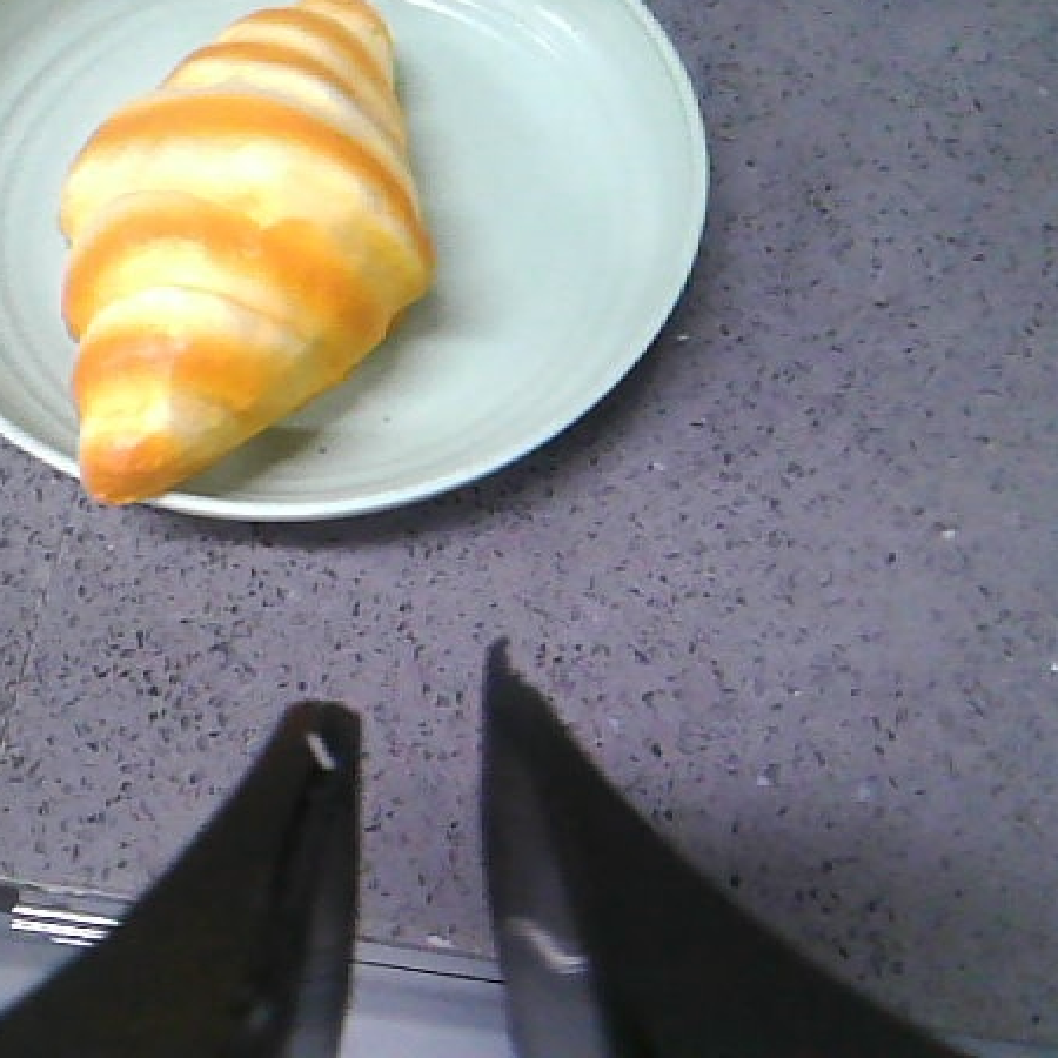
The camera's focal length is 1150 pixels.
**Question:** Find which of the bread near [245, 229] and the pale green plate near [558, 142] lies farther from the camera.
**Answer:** the pale green plate

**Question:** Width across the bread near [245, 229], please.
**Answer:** ~7.6 cm

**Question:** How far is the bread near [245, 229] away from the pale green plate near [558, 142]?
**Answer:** ~11.3 cm

